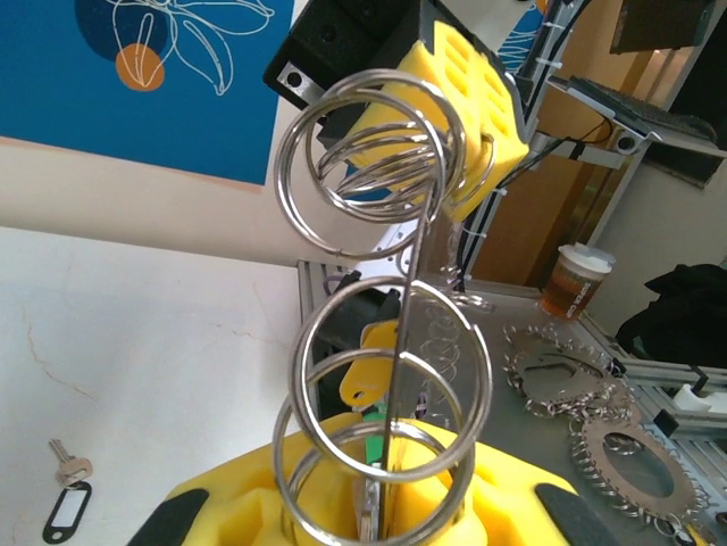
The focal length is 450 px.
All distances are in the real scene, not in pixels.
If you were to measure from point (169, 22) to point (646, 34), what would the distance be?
2.143ft

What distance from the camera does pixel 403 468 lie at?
0.230 feet

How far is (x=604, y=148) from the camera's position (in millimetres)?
763

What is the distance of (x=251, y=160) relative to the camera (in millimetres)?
691

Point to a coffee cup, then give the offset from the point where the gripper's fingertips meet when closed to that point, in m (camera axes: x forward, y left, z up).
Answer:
(576, 279), offset (0.702, -0.378, 0.023)

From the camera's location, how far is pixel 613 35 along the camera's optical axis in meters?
0.775

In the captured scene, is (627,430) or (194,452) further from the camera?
(627,430)

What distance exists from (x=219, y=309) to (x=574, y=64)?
776mm

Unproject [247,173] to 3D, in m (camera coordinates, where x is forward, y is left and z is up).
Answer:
(0.698, 0.183, 0.155)

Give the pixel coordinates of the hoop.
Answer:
(415, 341)

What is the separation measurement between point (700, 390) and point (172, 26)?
3.186ft

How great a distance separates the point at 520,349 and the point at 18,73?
80.7 centimetres

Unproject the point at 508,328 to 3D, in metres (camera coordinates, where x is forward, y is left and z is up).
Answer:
(0.759, -0.245, -0.095)

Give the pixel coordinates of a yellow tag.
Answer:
(369, 370)

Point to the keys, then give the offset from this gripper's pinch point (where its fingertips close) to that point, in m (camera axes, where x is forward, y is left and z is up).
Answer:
(65, 491), offset (0.265, 0.244, -0.143)

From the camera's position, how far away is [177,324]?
56.7 centimetres

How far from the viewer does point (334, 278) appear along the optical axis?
75.0 centimetres

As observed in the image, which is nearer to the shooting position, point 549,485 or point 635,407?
point 549,485

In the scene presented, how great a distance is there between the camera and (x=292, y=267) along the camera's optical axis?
2.502ft

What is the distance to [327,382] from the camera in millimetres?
506
